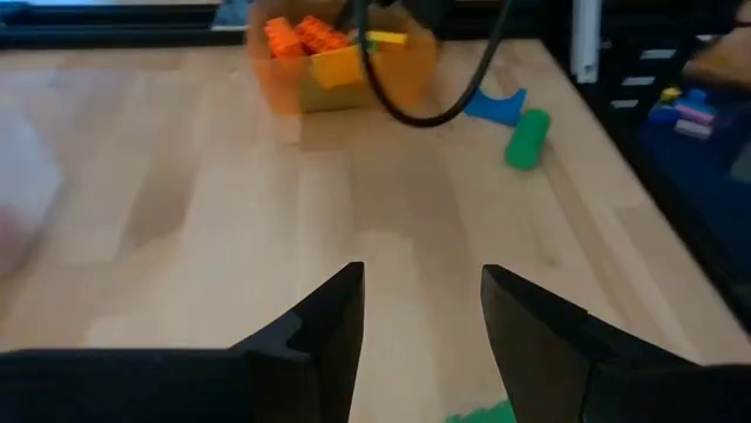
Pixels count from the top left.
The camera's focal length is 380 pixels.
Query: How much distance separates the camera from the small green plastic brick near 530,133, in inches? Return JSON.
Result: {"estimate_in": 14.1}
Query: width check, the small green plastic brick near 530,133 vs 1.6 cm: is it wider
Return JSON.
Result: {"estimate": true}
